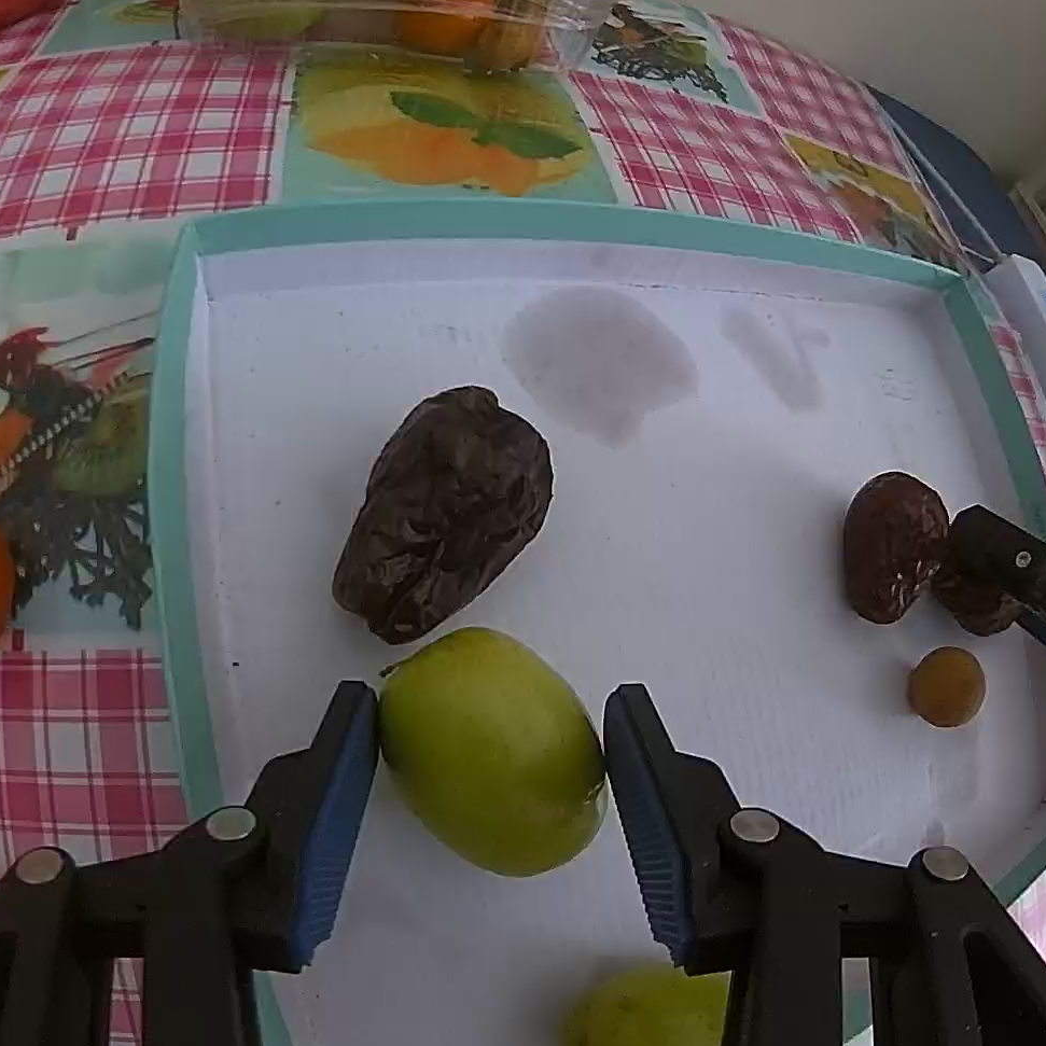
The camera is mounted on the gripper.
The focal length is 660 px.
[request] Seen from the camera, which is farther off, the green fruit @ (489, 753) or the big wrinkled dark fruit @ (446, 511)?
[A] the big wrinkled dark fruit [B] the green fruit
[reply] A
